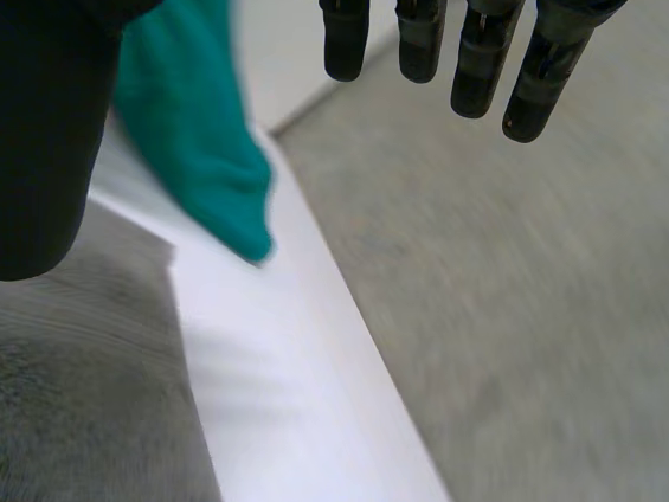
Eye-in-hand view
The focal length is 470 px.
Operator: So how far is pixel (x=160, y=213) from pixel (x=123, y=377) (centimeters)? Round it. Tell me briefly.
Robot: The straight-line distance between pixel (x=160, y=213) and pixel (x=123, y=377) is 16 cm.
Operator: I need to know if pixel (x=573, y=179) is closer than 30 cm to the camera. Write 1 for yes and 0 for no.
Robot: 0
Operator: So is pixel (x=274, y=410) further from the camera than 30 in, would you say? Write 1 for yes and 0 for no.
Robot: 0
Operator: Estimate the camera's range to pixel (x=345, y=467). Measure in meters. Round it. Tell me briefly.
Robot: The depth of pixel (x=345, y=467) is 0.39 m.
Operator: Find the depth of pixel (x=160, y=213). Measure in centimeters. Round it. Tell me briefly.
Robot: The distance from the camera to pixel (x=160, y=213) is 37 cm.
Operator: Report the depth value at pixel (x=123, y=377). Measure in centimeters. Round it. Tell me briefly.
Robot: The distance from the camera to pixel (x=123, y=377) is 24 cm.
